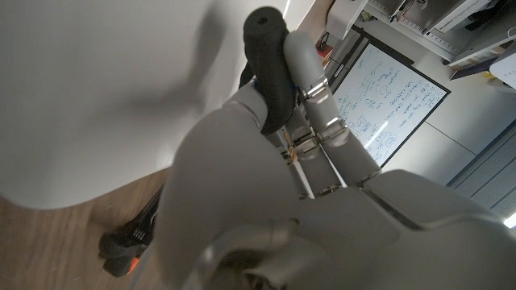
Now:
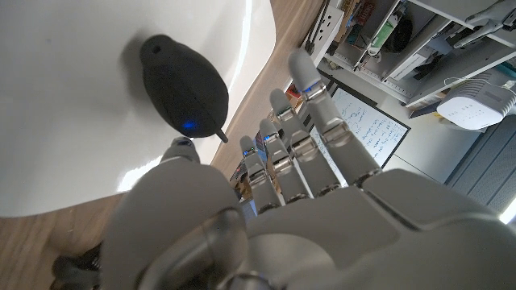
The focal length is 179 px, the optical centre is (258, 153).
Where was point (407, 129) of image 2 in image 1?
[446, 92]
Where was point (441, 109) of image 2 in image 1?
[495, 68]
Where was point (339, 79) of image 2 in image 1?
[371, 33]
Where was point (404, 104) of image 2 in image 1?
[447, 62]
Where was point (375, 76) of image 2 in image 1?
[416, 28]
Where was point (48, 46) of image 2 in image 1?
out of view
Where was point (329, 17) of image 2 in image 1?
out of view
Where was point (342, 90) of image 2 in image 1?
[373, 47]
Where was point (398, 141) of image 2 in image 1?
[433, 106]
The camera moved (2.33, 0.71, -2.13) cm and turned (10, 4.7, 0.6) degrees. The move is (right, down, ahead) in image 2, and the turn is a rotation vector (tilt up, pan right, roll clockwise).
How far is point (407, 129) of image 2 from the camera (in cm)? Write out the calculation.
Match in image 1: (446, 92)
Lens distortion: small
Corrected for the turn = (446, 92) rotated by (-10, -4.7, -0.6) degrees = (410, 127)
Parallax in x = 410 - 407 = 3 px, too small to triangulate
Depth ~ 171.3 cm
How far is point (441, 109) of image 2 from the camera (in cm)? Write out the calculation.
Match in image 1: (495, 68)
Lens distortion: small, but non-square pixels can throw off triangulation
Depth ~ 141.0 cm
